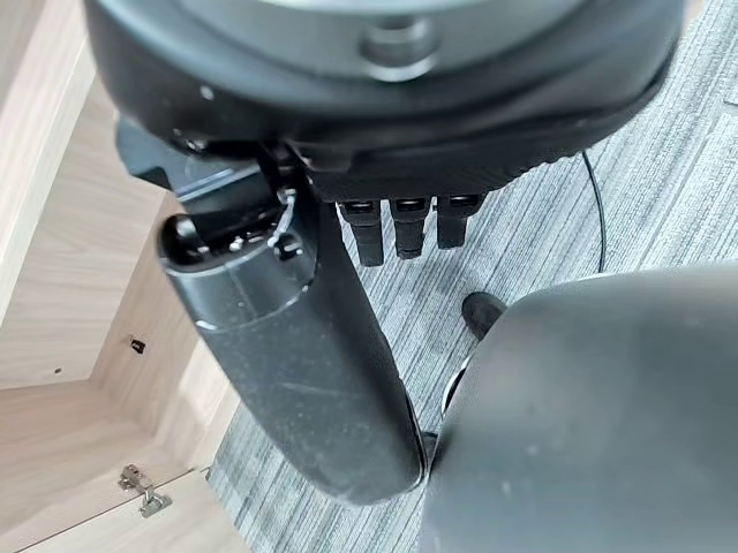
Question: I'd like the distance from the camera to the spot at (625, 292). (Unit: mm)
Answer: 61 millimeters, roughly.

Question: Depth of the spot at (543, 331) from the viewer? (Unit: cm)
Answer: Somewhere near 6.5 centimeters.

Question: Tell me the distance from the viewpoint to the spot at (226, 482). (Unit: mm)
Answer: Maybe 688 millimeters.

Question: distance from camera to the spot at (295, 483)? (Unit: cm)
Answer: 64.9 centimeters or so.

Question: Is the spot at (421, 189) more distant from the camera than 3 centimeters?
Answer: Yep.

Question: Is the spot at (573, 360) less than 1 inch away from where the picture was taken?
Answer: Nope.

